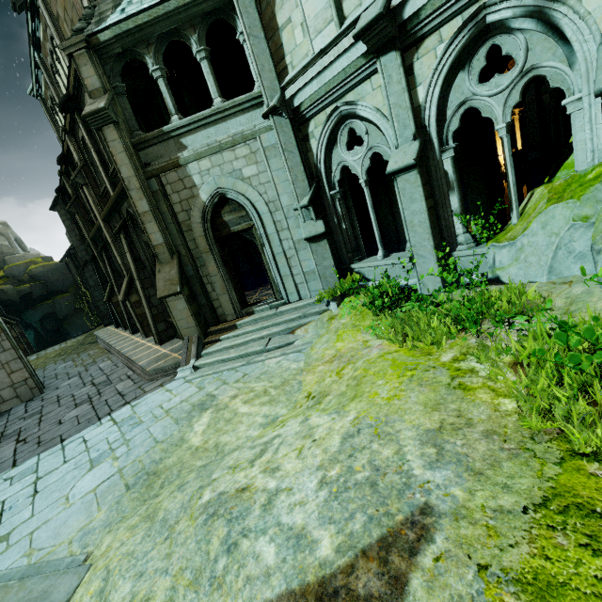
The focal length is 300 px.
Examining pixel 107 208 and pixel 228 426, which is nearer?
pixel 228 426

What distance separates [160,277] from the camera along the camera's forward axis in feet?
30.3

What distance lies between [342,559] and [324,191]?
27.2 ft

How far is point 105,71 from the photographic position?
8.55 metres

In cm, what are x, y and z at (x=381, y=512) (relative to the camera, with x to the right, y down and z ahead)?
(64, 168, 240)

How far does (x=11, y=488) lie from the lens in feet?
19.5

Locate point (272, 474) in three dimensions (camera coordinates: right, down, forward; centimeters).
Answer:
(-32, 195, 338)

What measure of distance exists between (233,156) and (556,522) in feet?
31.4

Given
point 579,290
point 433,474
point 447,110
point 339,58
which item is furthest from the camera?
point 339,58

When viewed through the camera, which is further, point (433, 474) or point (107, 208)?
point (107, 208)

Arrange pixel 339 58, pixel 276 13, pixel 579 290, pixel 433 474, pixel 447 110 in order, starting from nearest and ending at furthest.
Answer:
pixel 433 474 → pixel 579 290 → pixel 447 110 → pixel 339 58 → pixel 276 13

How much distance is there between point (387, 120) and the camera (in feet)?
21.8

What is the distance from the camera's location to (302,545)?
2.41m

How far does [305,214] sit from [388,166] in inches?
115

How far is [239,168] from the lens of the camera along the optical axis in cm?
886

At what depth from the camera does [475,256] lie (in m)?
6.48

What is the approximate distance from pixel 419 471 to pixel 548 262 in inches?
174

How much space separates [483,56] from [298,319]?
6.93 meters

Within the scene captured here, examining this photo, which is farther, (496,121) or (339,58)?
(339,58)

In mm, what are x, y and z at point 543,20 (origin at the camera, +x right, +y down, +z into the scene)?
(3656, -4238, 4543)

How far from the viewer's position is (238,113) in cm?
864

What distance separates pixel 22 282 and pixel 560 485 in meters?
52.5

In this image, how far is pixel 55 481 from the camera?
5.73 m
